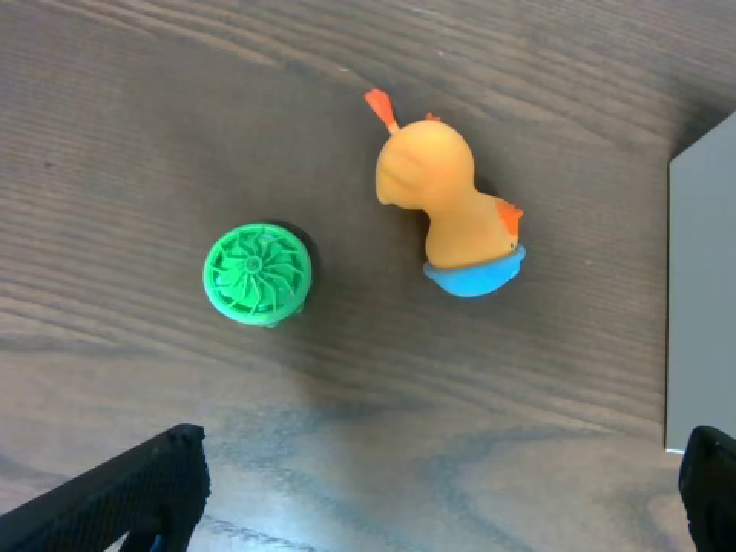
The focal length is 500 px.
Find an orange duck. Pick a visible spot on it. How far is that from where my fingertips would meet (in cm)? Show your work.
Where the fingertips would meet: pixel (432, 452), depth ≈ 9.5 cm
Orange duck: pixel (446, 207), depth ≈ 25.3 cm
Forward = object depth - fingertip depth = 25.3 - 9.5 = 15.8 cm
Right of the fingertips ≈ 0.6 cm
Down from the fingertips ≈ -6.9 cm
Straight-line distance = √(forward² + right² + down²) = √(15.8² + 0.6² + (-6.9)²) = 17.3 cm
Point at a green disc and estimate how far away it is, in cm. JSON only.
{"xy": [258, 276], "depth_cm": 24.2}
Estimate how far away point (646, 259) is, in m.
0.313
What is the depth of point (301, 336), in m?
0.267
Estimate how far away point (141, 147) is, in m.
0.277
